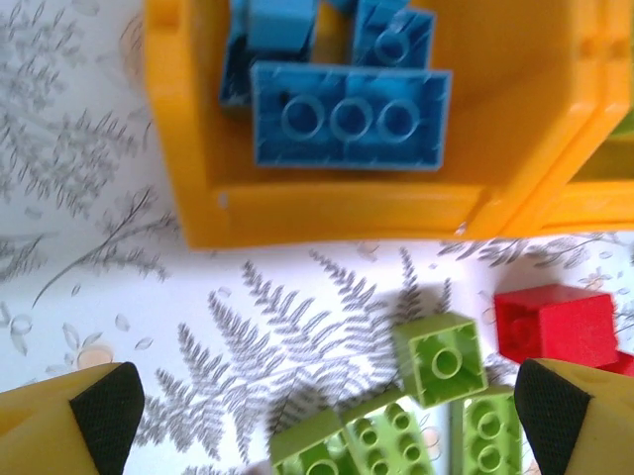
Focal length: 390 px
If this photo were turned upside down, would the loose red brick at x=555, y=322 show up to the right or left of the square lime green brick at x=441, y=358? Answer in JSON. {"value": "left"}
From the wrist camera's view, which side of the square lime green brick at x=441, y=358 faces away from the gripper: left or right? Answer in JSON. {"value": "right"}
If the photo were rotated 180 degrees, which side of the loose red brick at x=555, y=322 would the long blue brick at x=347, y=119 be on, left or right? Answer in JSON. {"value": "right"}
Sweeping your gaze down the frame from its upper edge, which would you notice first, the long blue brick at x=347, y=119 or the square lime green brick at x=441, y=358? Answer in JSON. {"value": "the long blue brick"}
